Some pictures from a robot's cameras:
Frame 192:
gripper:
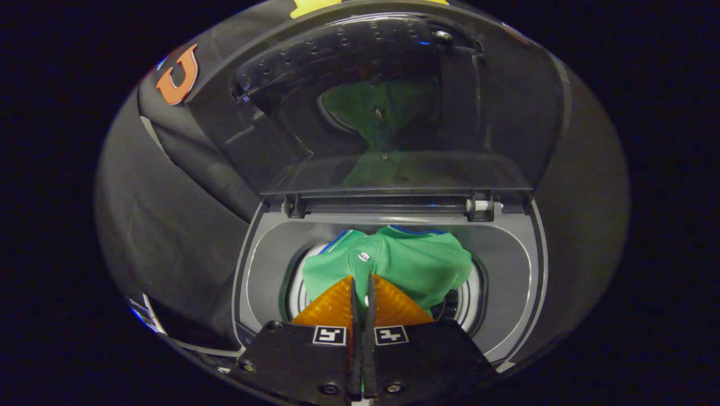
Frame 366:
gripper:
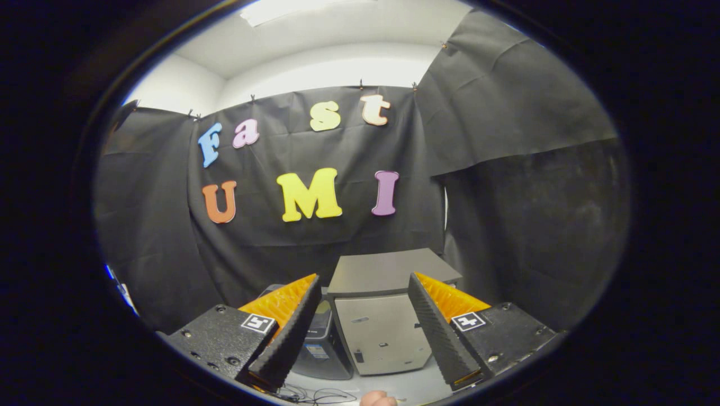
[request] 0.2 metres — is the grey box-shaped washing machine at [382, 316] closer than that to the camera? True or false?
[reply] False
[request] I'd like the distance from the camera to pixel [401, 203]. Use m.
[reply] Roughly 1.029 metres
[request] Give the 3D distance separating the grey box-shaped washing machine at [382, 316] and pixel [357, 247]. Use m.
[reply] Roughly 0.643 metres
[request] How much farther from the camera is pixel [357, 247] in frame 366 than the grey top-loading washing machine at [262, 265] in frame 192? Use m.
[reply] 0.798 metres
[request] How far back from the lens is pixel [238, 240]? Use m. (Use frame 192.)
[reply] Roughly 0.861 metres
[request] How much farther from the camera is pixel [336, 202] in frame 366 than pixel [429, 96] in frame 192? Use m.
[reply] 0.892 metres
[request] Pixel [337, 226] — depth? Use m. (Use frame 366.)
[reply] Roughly 1.014 metres
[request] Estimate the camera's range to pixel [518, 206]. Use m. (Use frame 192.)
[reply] Roughly 0.153 metres
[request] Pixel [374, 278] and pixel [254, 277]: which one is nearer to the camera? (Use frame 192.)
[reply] Pixel [374, 278]
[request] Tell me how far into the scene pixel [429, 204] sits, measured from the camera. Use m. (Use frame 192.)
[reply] Roughly 0.189 metres
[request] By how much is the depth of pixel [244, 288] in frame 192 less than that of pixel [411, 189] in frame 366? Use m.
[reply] 0.828 metres
